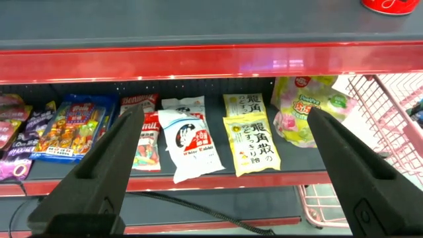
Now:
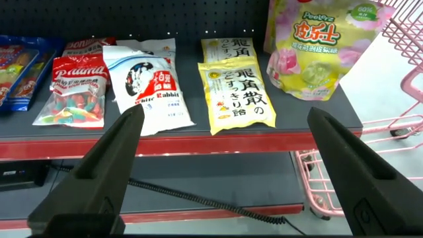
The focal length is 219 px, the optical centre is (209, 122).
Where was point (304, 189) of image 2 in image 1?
[301, 205]
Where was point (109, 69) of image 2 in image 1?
[163, 127]
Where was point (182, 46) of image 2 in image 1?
[208, 99]
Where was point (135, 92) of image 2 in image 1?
[182, 145]
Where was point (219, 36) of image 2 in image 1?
[236, 91]
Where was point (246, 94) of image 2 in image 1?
[259, 146]
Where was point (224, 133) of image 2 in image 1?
[245, 175]
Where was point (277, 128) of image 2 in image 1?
[282, 170]
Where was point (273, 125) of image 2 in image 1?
[279, 168]
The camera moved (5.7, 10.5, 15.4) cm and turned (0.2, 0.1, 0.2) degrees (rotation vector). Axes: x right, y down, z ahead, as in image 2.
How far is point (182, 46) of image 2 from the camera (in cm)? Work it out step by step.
Same point in image 1: (208, 99)
Lens distortion: small
Without the rotation = (208, 99) rotated by (-0.2, -0.1, -0.2) degrees = (208, 100)
Parallax in y = 100 − 46 = 54 px
Pixels from centre = 100 − 122 = -22 px
Depth = (focal length × move down − pixels from centre × move ahead) ÷ parallax = (219 × 10.5 − (-22) × 15.4) ÷ 54 = (2299.5 − (-338.8)) ÷ 54 = 2638.3 ÷ 54 = 48.9 cm
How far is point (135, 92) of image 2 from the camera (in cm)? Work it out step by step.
Same point in image 1: (182, 145)
Lens distortion: small
Without the rotation = (182, 145) rotated by (-0.2, -0.1, -0.2) degrees = (182, 146)
Parallax in y = 146 − 92 = 54 px
Pixels from centre = 146 − 122 = 24 px
Depth = (focal length × move down − pixels from centre × move ahead) ÷ parallax = (219 × 10.5 − 24 × 15.4) ÷ 54 = (2299.5 − 369.6) ÷ 54 = 1929.9 ÷ 54 = 35.7 cm
